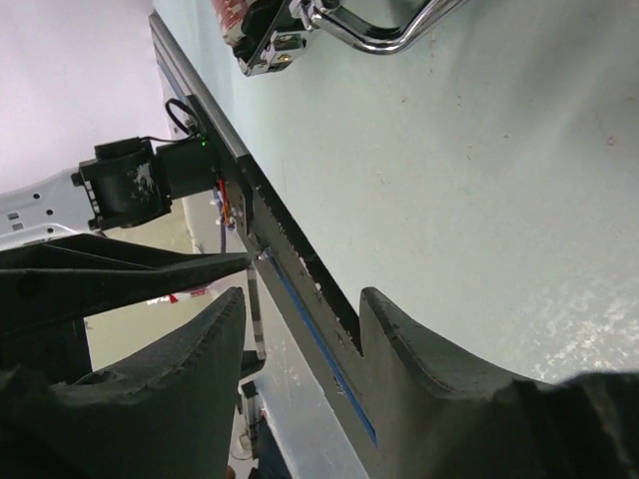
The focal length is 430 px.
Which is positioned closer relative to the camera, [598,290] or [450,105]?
[598,290]

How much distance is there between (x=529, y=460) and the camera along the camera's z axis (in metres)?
0.04

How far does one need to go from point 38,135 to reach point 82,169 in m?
0.37

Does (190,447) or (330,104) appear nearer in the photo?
(190,447)

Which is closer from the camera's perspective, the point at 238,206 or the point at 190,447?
the point at 190,447

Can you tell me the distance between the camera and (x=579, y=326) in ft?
0.47

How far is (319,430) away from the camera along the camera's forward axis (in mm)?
475

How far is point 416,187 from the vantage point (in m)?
0.20

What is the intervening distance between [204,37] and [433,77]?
13.01 inches

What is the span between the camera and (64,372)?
0.531 ft

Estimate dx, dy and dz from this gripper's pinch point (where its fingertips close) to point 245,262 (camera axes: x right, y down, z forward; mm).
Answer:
(-24, -8, 28)

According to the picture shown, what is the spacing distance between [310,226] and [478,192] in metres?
0.18

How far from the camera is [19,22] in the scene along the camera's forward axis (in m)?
0.56

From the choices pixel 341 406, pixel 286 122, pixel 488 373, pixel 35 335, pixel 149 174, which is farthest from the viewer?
pixel 149 174

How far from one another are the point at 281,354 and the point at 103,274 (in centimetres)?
41.4

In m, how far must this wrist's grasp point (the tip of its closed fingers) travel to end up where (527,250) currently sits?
0.08

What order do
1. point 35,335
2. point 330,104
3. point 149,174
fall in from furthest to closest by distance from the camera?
point 149,174
point 330,104
point 35,335

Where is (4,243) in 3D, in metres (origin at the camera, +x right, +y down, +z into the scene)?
(-0.290, 0.004, 0.382)

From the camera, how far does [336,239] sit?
292 mm

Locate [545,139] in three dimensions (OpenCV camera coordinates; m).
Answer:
(0.069, -0.031, 0.133)

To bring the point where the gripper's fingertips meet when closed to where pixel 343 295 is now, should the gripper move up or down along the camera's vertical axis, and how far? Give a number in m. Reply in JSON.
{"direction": "down", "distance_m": 0.024}

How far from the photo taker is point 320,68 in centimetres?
24.0

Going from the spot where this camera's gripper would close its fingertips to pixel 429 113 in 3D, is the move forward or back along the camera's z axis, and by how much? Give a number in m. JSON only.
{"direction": "forward", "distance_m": 0.025}

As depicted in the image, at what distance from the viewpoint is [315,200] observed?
0.998 ft

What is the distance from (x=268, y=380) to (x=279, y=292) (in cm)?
28.0

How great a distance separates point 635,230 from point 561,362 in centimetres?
5.9

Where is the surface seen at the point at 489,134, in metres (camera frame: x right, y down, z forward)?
(0.059, -0.037, 0.151)
